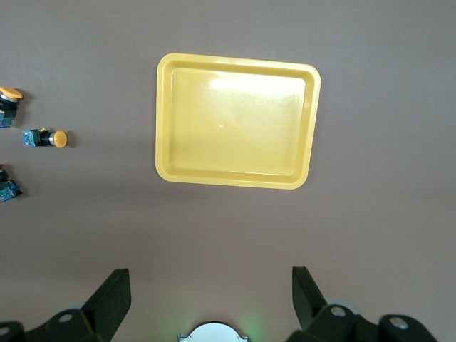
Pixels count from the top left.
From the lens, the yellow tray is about 0.60m away.
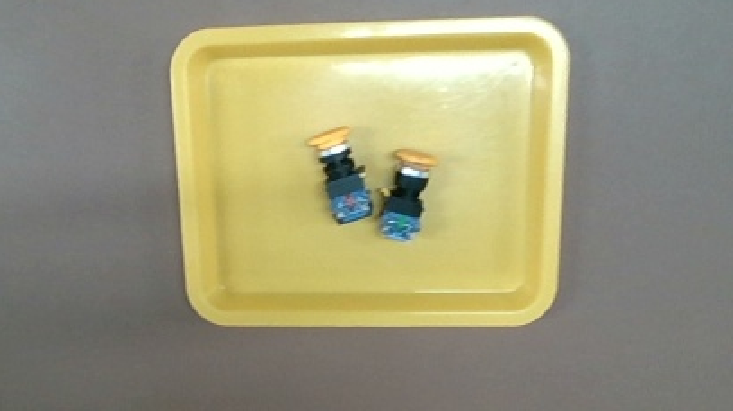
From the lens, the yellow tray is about 0.60m away.
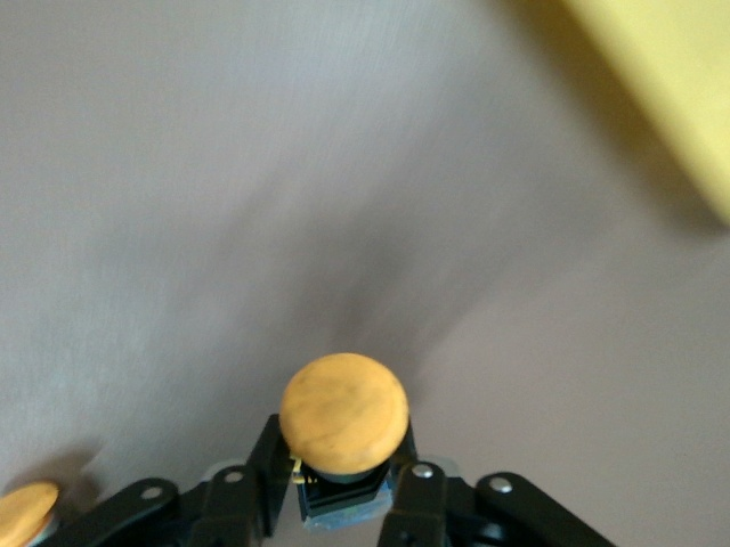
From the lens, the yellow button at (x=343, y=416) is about 0.12m away.
